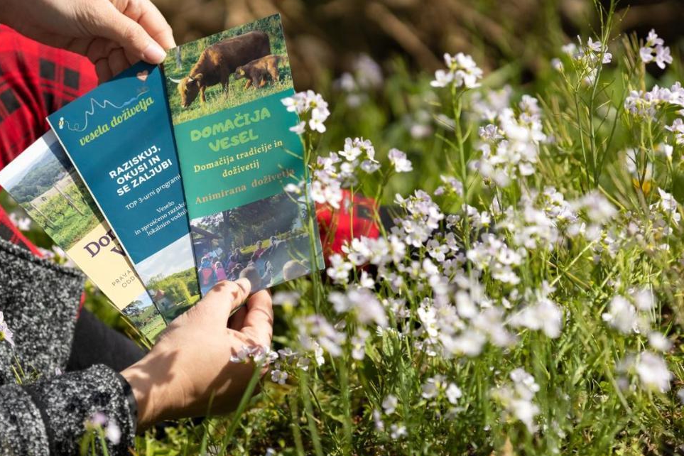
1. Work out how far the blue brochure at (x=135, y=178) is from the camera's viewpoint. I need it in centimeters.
108.9 cm
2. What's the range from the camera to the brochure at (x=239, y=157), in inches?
42.4 in
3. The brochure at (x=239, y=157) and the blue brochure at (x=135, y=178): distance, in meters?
0.088 m
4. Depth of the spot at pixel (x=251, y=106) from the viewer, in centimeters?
106.7 cm
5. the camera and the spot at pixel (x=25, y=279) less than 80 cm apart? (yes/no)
no
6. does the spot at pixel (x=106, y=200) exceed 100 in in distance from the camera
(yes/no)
no
